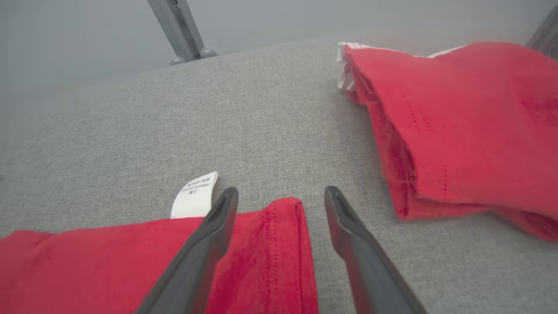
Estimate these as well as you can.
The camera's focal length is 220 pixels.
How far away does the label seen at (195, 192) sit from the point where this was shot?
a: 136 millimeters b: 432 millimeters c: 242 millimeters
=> a
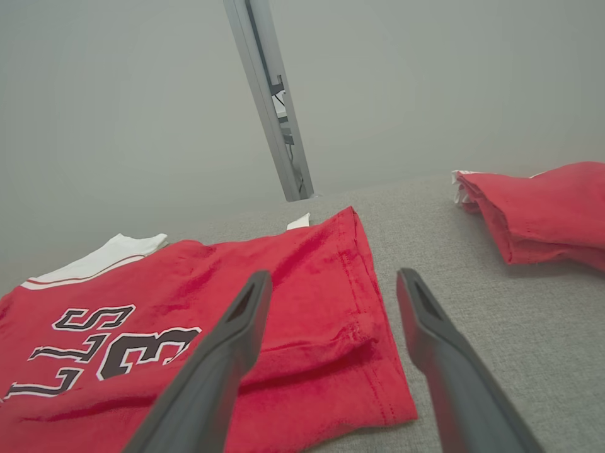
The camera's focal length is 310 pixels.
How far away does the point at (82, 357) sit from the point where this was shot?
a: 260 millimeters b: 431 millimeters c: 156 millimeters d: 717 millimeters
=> a
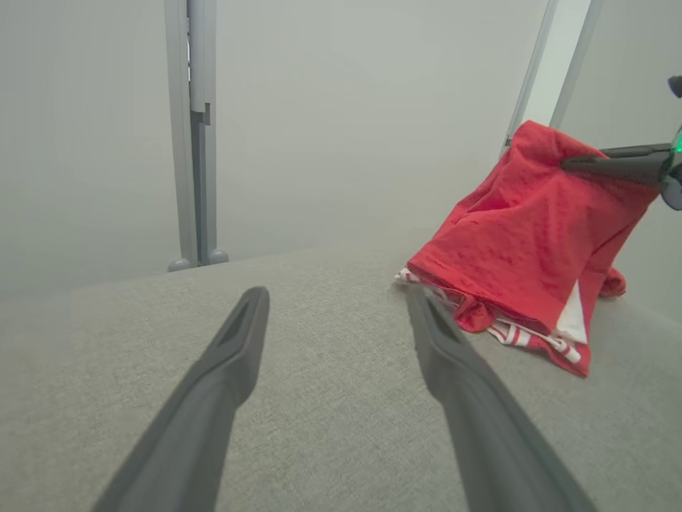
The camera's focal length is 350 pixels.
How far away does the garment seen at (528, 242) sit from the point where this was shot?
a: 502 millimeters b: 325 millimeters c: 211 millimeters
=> b
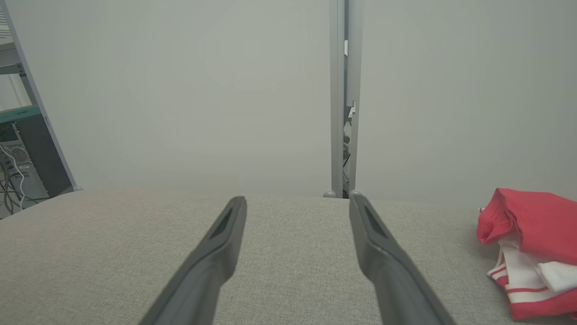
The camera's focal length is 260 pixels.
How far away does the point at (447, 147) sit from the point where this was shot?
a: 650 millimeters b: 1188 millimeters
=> a
